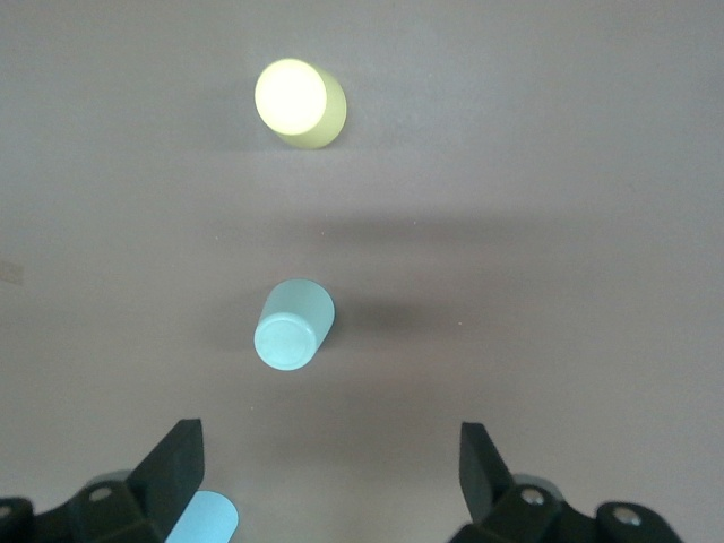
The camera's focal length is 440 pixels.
* **the light blue cup @ <298, 313> left-right relation to gripper:** Left
* **remaining fingertip advance to the light blue cup @ <298, 313>:** 231 mm
